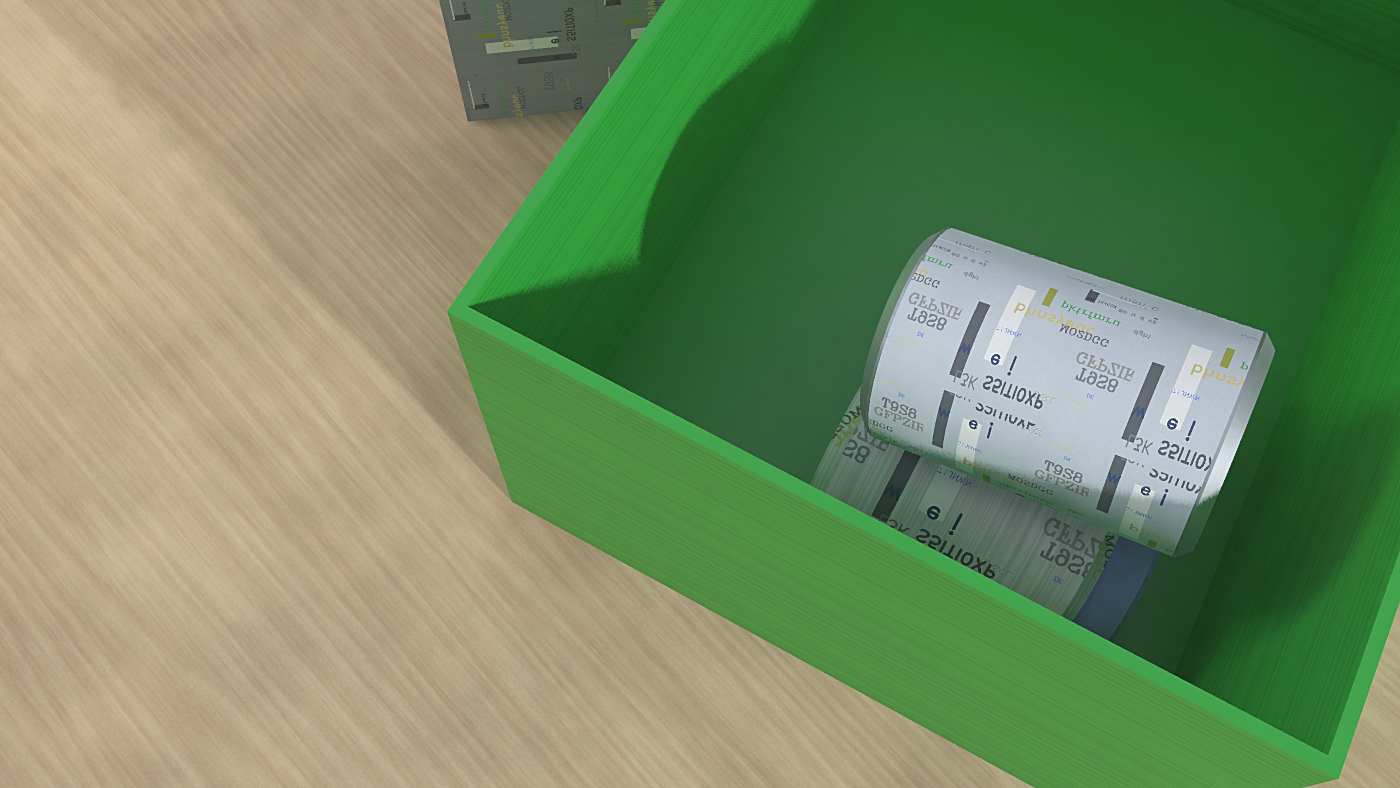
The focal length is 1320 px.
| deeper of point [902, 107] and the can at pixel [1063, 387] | Point [902, 107] |
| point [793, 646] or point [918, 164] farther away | Point [918, 164] |
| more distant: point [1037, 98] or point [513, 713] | Point [1037, 98] |
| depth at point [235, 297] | 55.7cm |
